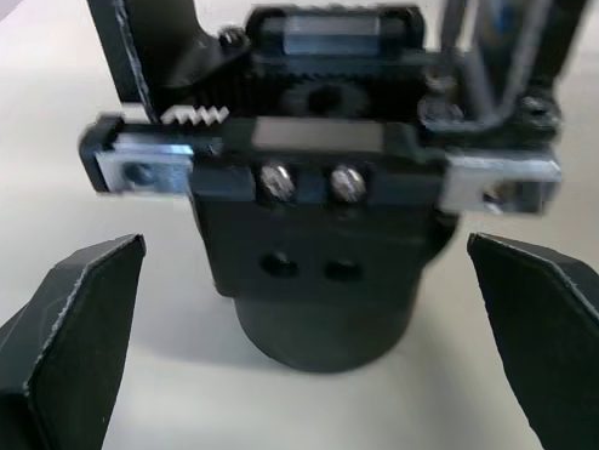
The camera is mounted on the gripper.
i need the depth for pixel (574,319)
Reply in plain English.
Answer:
From the lens, pixel (574,319) is about 0.070 m away.
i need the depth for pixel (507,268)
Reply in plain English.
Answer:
From the lens, pixel (507,268) is about 0.087 m away.
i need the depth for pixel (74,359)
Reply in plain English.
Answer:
From the lens, pixel (74,359) is about 0.065 m away.
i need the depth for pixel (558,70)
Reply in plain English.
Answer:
From the lens, pixel (558,70) is about 0.069 m away.
